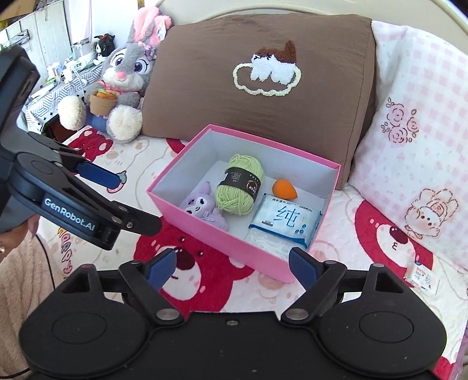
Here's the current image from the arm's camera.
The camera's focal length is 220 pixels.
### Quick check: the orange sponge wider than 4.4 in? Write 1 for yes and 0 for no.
0

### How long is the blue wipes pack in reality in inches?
Roughly 4.9 in.

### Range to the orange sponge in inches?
Roughly 16.9 in.

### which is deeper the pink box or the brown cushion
The brown cushion.

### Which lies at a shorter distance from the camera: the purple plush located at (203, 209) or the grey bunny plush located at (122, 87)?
The purple plush.

